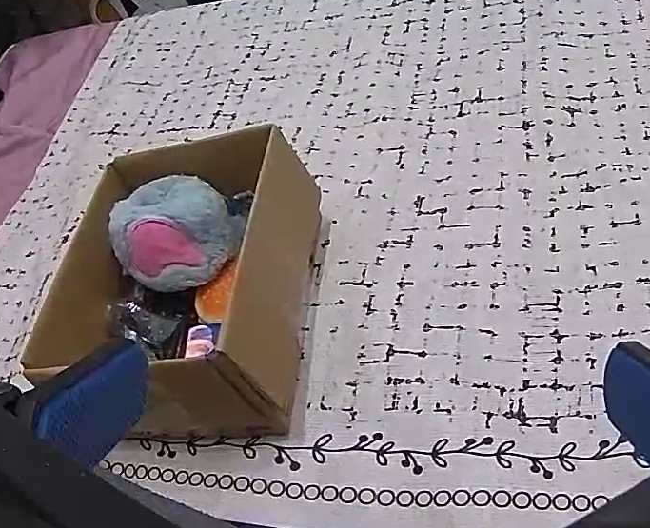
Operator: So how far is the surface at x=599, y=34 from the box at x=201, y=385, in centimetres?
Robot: Close to 51.5 centimetres.
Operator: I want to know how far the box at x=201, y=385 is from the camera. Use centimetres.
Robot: 40.1 centimetres, roughly.
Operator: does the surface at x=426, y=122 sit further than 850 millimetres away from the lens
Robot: No.
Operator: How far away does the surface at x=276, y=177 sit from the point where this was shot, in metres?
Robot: 0.480 metres from the camera.
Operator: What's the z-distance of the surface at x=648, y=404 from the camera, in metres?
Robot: Roughly 0.111 metres.
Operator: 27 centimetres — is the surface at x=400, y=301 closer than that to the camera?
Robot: No.
